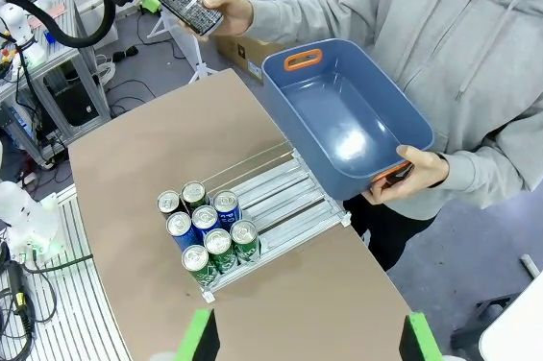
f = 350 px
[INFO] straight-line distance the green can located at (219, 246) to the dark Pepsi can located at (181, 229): 0.09 m.
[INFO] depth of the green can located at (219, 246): 0.64 m.
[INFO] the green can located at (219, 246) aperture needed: 0.05 m.
